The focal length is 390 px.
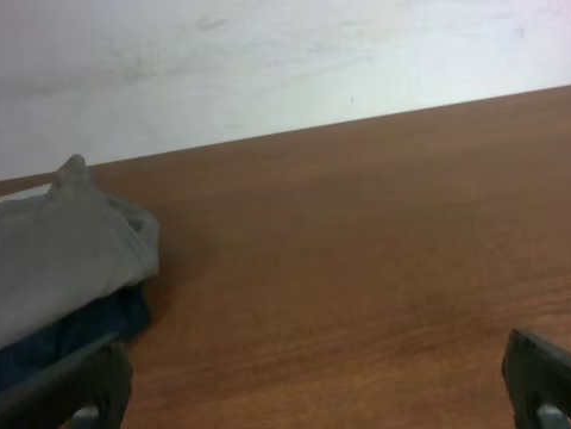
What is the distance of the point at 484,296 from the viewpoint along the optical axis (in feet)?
1.00

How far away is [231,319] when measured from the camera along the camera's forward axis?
1.096ft

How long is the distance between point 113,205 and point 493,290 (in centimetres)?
39.1

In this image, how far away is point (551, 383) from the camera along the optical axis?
72 millimetres

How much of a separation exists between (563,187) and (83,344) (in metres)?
0.48

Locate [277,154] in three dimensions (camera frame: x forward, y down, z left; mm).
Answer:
(565, -87, 10)

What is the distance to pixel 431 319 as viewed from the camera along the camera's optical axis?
0.30 metres

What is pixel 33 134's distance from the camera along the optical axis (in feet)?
1.98

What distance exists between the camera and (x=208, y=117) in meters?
0.60

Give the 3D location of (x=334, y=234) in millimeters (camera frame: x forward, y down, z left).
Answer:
(401, 20, -52)

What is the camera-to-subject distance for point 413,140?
535 millimetres

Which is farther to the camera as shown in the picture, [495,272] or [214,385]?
[495,272]

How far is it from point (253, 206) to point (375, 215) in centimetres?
14.5

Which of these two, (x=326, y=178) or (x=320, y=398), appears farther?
(x=326, y=178)

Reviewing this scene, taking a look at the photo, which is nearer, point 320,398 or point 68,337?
point 320,398

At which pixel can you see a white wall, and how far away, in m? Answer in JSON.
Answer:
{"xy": [295, 60], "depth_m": 0.561}

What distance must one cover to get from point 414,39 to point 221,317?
1.557 ft

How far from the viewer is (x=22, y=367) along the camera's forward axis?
28.1cm
